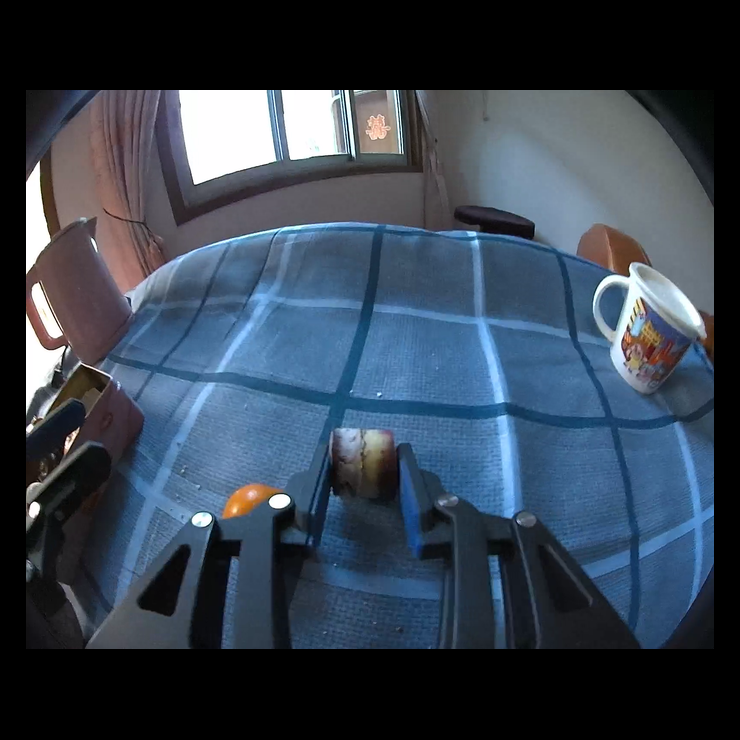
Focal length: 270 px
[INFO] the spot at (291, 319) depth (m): 0.227
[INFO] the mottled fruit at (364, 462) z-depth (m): 0.106
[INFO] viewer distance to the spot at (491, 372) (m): 0.169
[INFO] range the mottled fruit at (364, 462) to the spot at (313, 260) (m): 0.231
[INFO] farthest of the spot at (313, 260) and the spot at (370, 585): spot at (313, 260)
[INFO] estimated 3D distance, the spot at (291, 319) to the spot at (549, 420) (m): 0.221
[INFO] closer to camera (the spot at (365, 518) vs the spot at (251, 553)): spot at (251, 553)
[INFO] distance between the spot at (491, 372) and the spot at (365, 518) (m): 0.127
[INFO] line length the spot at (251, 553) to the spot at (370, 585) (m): 0.068
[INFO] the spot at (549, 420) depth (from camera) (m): 0.140
